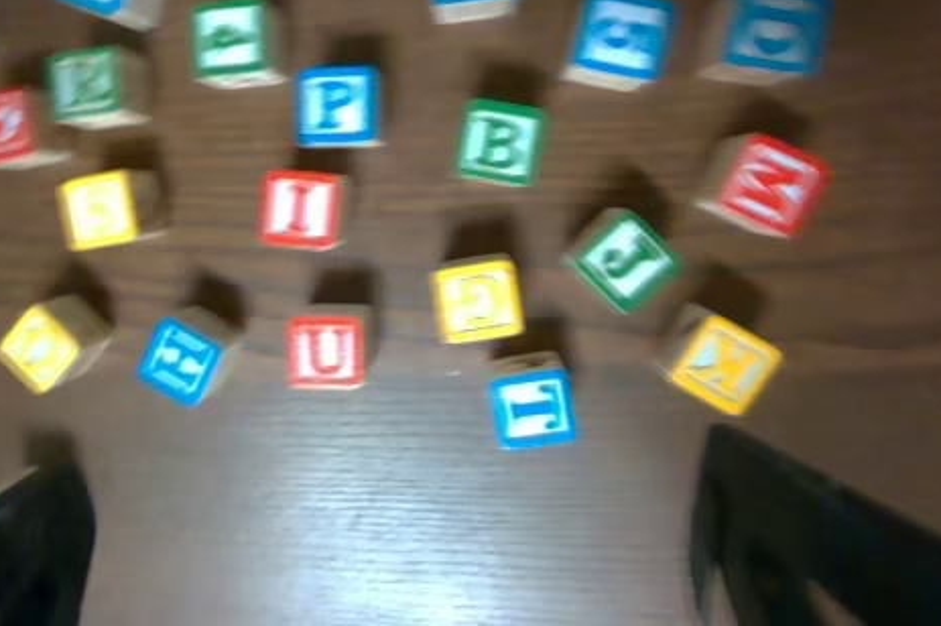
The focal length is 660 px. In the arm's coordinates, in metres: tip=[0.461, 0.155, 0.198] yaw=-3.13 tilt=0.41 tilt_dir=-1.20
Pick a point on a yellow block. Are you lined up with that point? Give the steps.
Yellow block: at (476, 289)
Spot straight below the gripper: (441, 324)
Offset right in the image ≈ 0.014 m
Offset up in the image ≈ 0.014 m
Image right, in the arm's axes = (cos(yaw), sin(yaw)) = (cos(-3.13), sin(-3.13)) = (-1.000, -0.012)
Image up, in the arm's axes = (-sin(yaw), cos(yaw)) = (0.012, -1.000)
Move = offset right · image right + offset up · image up = 0.014 · (-1.000, -0.012) + 0.014 · (0.012, -1.000) = (-0.014, -0.014) m
New position = tip + move = (0.461, 0.155) + (-0.014, -0.014) = (0.447, 0.141) m
Distance to move = √((-0.014)² + (-0.014)²) = 0.01980 m
Lined up (within 0.02 m)? 0.01980 < 0.02, so yes
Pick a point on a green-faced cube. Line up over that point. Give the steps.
Green-faced cube: at (620, 257)
Spot straight below the gripper: (441, 324)
Offset right in the image ≈ 0.069 m
Offset up in the image ≈ 0.028 m
Image right, in the arm's axes = (cos(yaw), sin(yaw)) = (cos(-3.13), sin(-3.13)) = (-1.000, -0.012)
Image up, in the arm's axes = (-sin(yaw), cos(yaw)) = (0.012, -1.000)
Move = offset right · image right + offset up · image up = 0.069 · (-1.000, -0.012) + 0.028 · (0.012, -1.000) = (-0.069, -0.029) m
New position = tip + move = (0.461, 0.155) + (-0.069, -0.029) = (0.392, 0.126) m
Distance to move = √((-0.069)² + (-0.029)²) = 0.075 m
Already lined up (within 0.02 m)? 0.075 ≥ 0.02, so no
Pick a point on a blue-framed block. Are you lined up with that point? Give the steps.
Blue-framed block: at (336, 90)
Spot straight below the gripper: (441, 324)
Offset right in the image ≈ -0.042 m
Offset up in the image ≈ 0.093 m
Image right, in the arm's axes = (cos(yaw), sin(yaw)) = (cos(-3.13), sin(-3.13)) = (-1.000, -0.012)
Image up, in the arm's axes = (-sin(yaw), cos(yaw)) = (0.012, -1.000)
Move = offset right · image right + offset up · image up = -0.042 · (-1.000, -0.012) + 0.093 · (0.012, -1.000) = (0.043, -0.092) m
New position = tip + move = (0.461, 0.155) + (0.043, -0.092) = (0.504, 0.063) m
Distance to move = √(0.043² + (-0.092)²) = 0.102 m
Lined up (within 0.02 m)? 0.102 ≥ 0.02, so no
